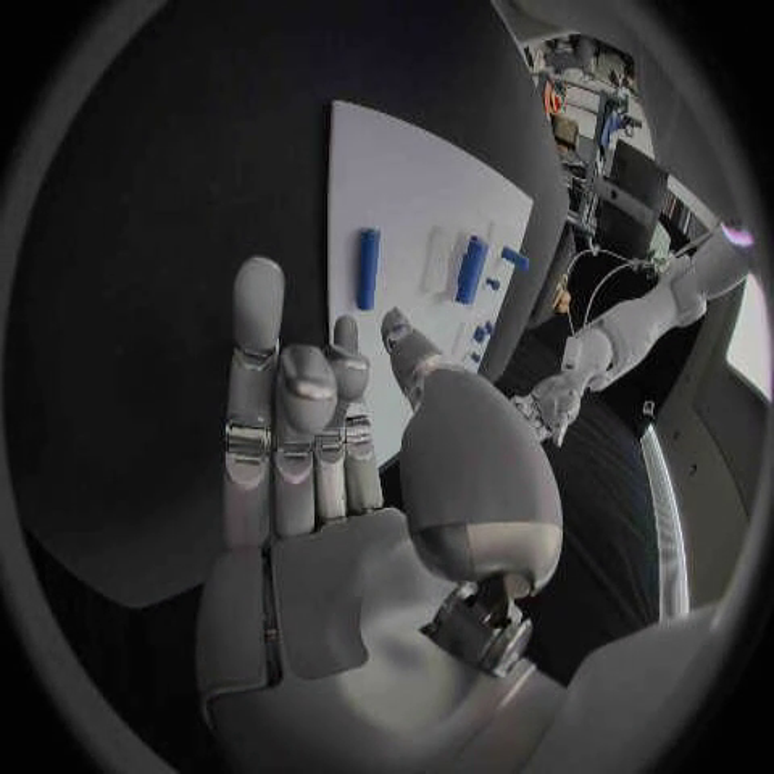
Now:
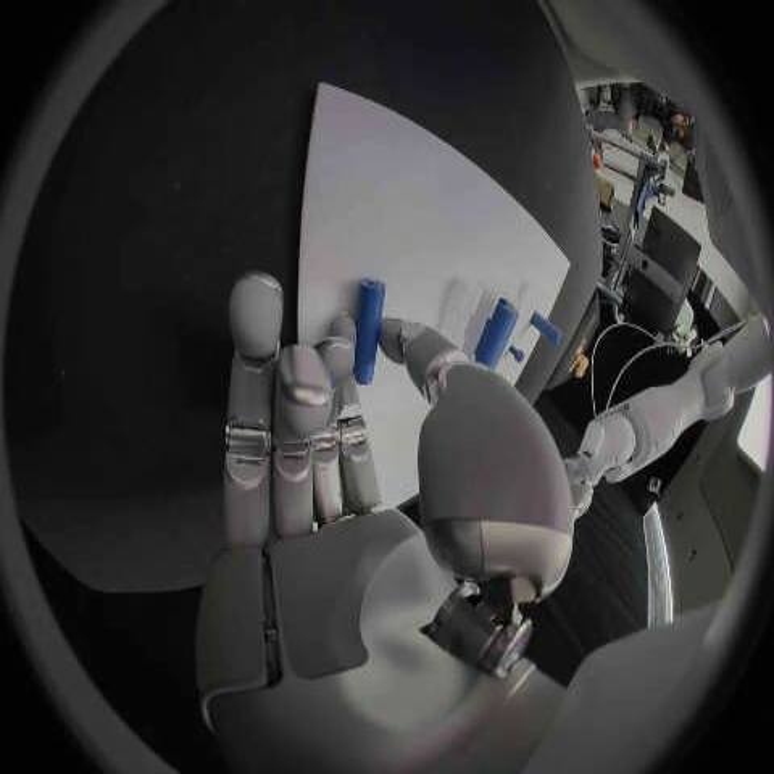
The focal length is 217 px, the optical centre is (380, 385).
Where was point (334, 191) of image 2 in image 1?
[350, 174]
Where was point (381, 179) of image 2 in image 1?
[380, 162]
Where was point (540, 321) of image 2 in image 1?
[512, 254]
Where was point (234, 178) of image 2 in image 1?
[281, 170]
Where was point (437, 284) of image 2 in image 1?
[424, 233]
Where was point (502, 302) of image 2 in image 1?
[474, 238]
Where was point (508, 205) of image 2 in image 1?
[472, 164]
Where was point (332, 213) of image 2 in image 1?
[350, 190]
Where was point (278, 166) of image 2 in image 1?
[311, 160]
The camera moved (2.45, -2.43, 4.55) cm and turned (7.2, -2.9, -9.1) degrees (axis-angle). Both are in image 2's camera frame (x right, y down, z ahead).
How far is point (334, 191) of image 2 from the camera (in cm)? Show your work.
Same point in image 1: (350, 174)
Lens distortion: too large to triangulate
Depth by eye ≈ 8.4 cm
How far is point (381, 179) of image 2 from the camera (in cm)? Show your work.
Same point in image 1: (380, 162)
Lens distortion: small
Corrected for the turn = (380, 162) rotated by (-7.2, 2.9, 9.1) degrees = (420, 214)
Shift in x = 420 - 381 = 39 px
Pixels from centre = 420 - 380 = 40 px
Depth = (focal length * move right - pixels from centre * move ahead) / shift = (217 * 2.45 - 40 * 4.55) / 39 = (531.65 - 182) / 39 = 349.65 / 39 = 9.0 cm
